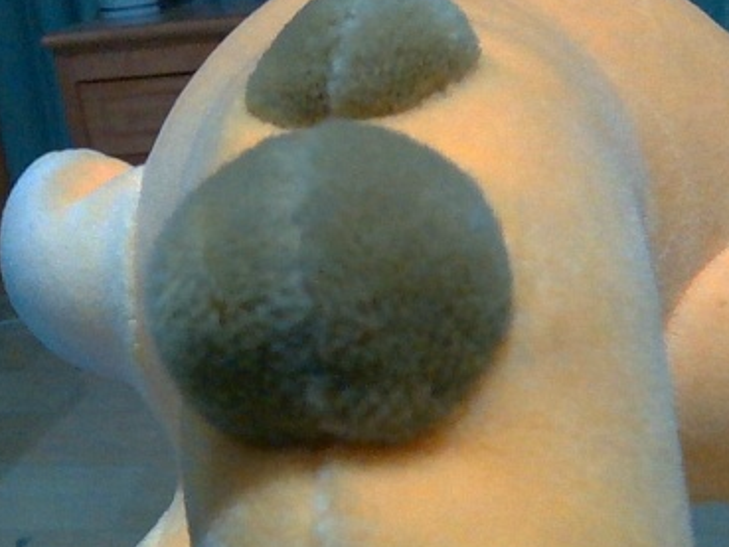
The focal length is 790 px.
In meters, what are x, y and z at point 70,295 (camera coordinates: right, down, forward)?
(-0.050, 0.004, 0.133)

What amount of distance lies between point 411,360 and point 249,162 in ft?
0.068

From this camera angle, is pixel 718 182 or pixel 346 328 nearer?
pixel 346 328

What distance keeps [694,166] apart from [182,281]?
0.268 ft

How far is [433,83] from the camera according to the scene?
0.243 feet

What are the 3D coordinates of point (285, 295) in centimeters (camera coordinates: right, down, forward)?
(-0.6, 0.2, 5.7)

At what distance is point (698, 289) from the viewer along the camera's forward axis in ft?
0.370

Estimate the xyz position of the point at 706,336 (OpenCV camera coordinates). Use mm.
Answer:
(47, 9, 110)

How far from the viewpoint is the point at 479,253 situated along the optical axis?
2.43 inches

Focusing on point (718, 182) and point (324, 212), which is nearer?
point (324, 212)

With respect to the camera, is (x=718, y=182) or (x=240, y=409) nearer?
(x=240, y=409)

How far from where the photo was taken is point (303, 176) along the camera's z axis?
0.062m

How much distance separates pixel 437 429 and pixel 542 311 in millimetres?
14

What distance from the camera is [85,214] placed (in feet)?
0.447

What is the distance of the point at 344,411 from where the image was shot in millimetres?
60

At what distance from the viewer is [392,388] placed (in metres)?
0.060

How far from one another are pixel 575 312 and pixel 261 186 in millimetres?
29

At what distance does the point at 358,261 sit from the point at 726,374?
72mm

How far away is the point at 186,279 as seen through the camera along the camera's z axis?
0.196ft

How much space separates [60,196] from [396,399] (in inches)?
4.12

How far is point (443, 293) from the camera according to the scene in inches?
2.38
